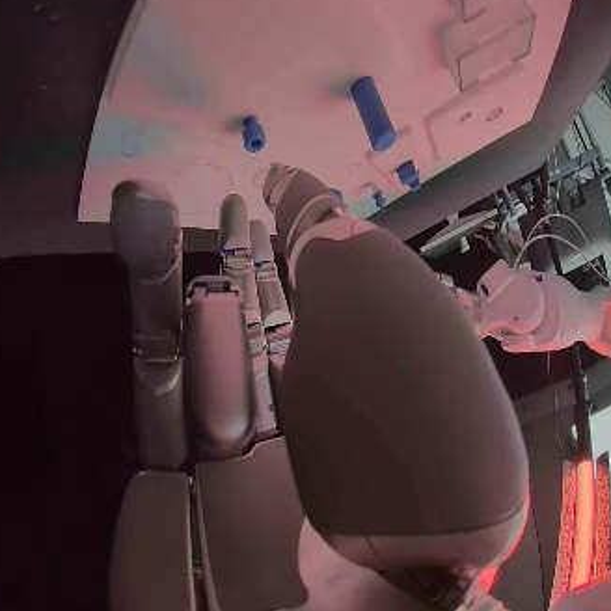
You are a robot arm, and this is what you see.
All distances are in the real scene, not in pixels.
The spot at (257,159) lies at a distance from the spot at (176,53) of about 106 millimetres.
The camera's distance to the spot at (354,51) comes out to 119 millimetres.
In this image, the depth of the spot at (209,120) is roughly 130 millimetres.
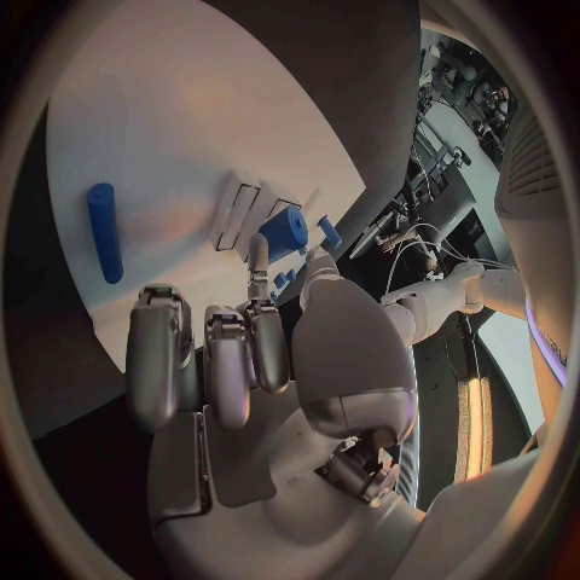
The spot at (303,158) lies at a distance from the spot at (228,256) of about 109 millimetres.
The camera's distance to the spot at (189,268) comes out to 137 millimetres.
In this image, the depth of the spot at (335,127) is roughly 117 millimetres.
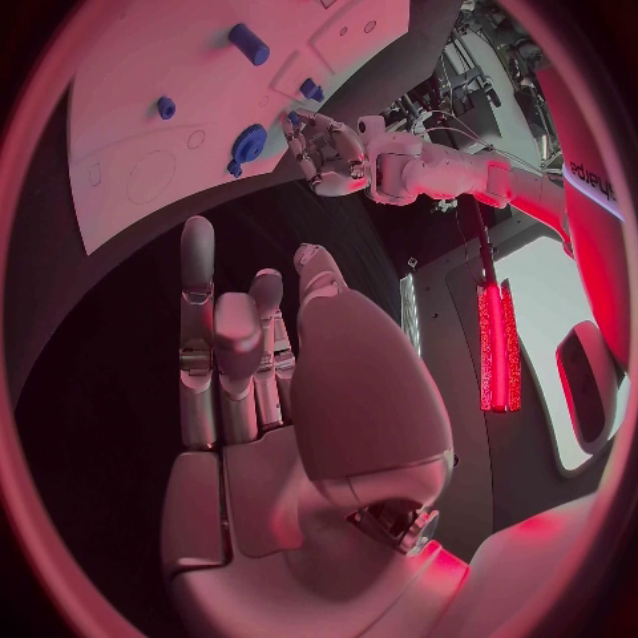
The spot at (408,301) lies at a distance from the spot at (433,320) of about 557 millimetres.
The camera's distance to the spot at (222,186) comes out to 294 millimetres.
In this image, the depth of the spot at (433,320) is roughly 2084 millimetres.
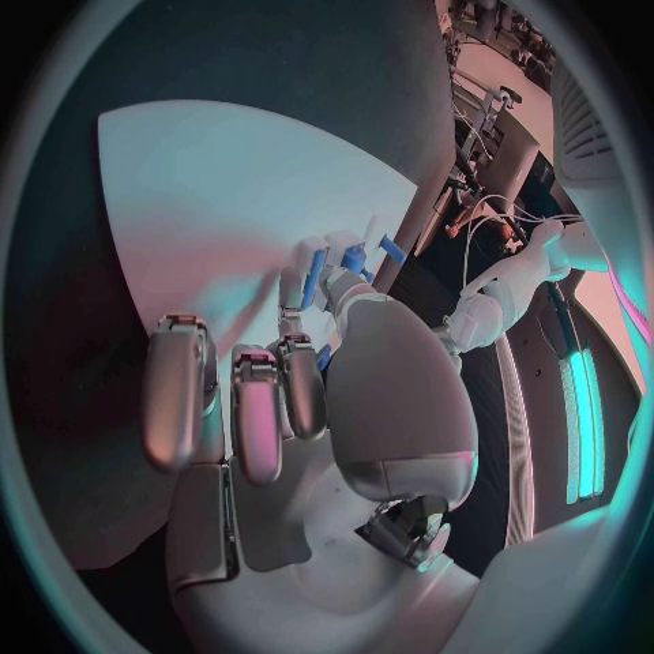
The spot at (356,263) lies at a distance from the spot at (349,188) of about 51 millimetres.
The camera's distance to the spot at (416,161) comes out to 206 millimetres.
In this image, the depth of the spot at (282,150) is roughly 74 millimetres.
